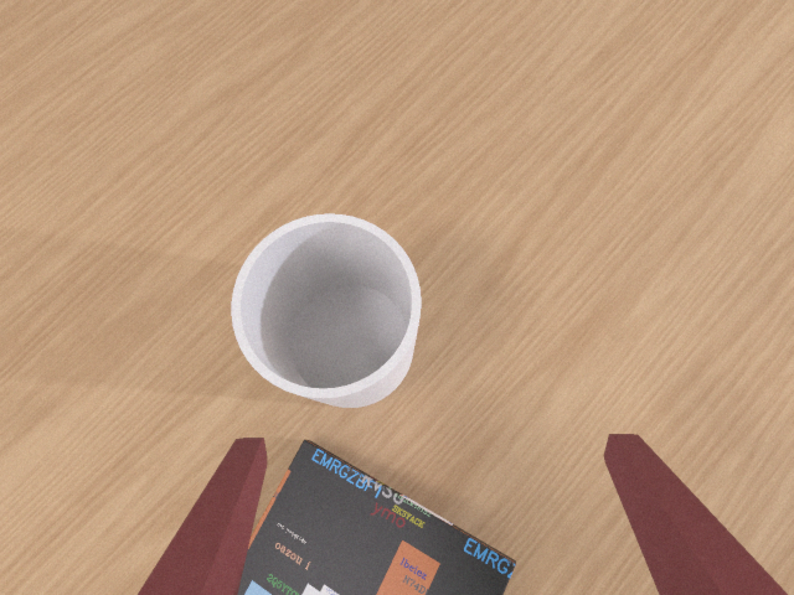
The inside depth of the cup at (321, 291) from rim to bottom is 64 millimeters.
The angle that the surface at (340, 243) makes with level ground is 90 deg.
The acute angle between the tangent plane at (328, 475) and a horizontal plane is 12 deg.
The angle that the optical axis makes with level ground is 75 deg.
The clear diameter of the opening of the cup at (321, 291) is 47 millimeters.
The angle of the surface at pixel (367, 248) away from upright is 0 deg.
